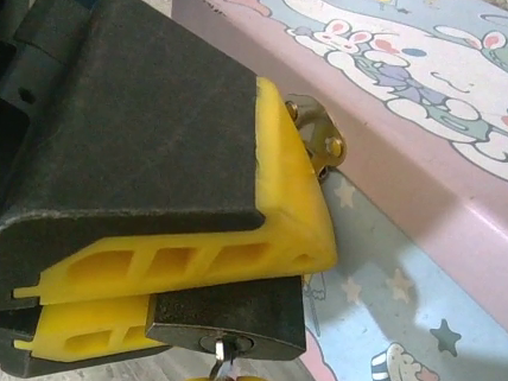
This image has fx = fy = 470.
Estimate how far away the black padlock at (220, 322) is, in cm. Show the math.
Physical size ~ 3.2 cm
Endpoints: (146, 327), (303, 317)
Apparent size = sqrt((303 - 146)**2 + (327 - 317)**2) = 157 px
Distance = focal length * physical size / apparent size = 470 * 3.2 / 157 = 9.6 cm
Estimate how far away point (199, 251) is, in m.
0.08
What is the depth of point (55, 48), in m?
0.08
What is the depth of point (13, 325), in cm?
8.3
